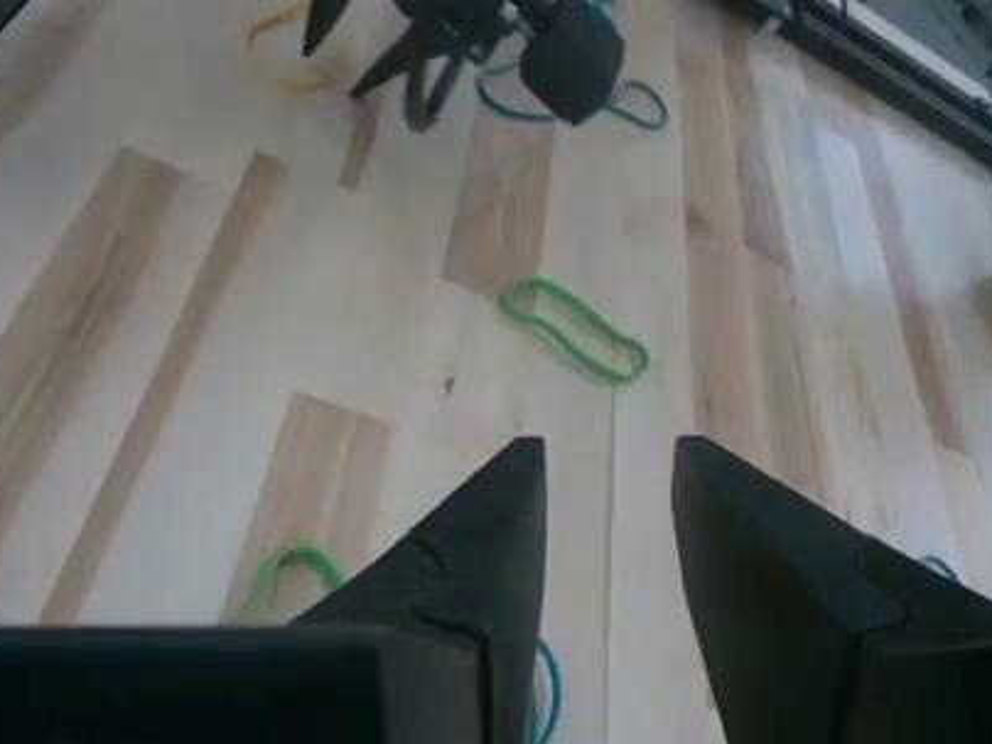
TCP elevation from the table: 6.7 inches.
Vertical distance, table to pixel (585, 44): 3.5 inches.
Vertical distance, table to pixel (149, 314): 0.0 inches.
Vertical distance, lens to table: 10.0 inches.
